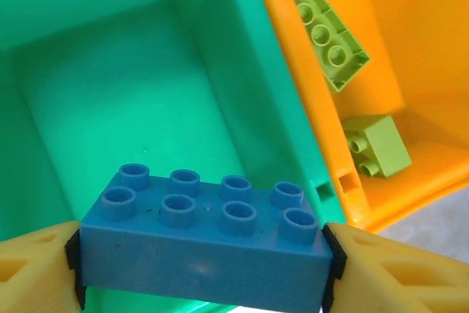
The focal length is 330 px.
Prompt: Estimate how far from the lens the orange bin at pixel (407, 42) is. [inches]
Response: Its depth is about 7.9 in.

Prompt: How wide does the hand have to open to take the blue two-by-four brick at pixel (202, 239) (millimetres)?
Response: Approximately 34 mm.

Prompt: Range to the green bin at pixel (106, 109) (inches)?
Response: Its depth is about 7.2 in.

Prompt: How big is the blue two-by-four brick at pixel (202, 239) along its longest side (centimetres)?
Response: That's around 6.1 cm.

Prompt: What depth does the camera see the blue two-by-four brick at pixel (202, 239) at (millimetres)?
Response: That's 77 mm.

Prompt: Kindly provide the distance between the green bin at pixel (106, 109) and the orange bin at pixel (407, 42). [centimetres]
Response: I'd say 18.6 cm.

